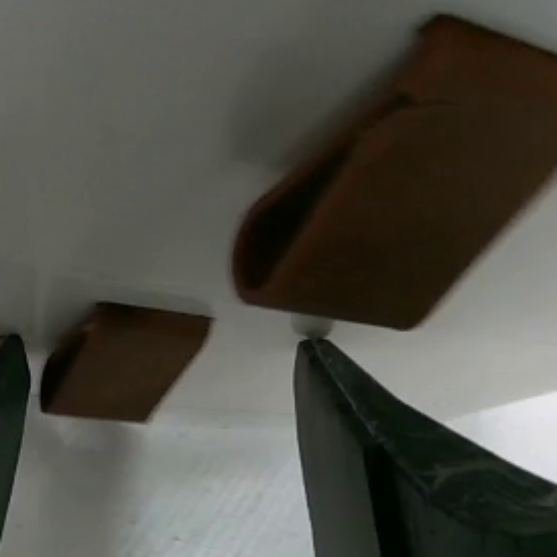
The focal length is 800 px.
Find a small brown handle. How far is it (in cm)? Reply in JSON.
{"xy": [129, 360], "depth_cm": 13.8}
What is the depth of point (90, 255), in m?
0.115
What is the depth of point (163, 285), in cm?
12.5
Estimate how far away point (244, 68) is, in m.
0.078
